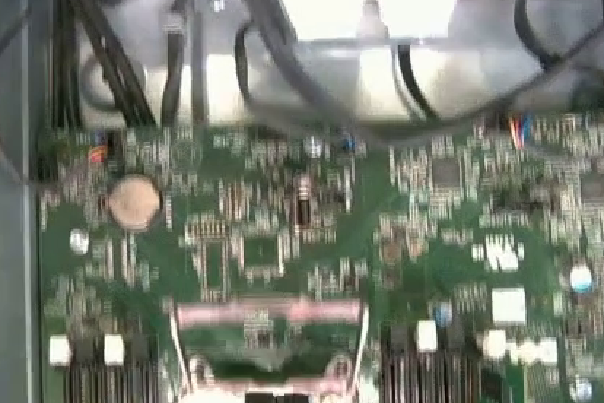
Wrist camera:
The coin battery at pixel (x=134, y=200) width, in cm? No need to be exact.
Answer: Approx. 2 cm
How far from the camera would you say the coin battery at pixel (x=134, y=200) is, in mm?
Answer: Approx. 225 mm
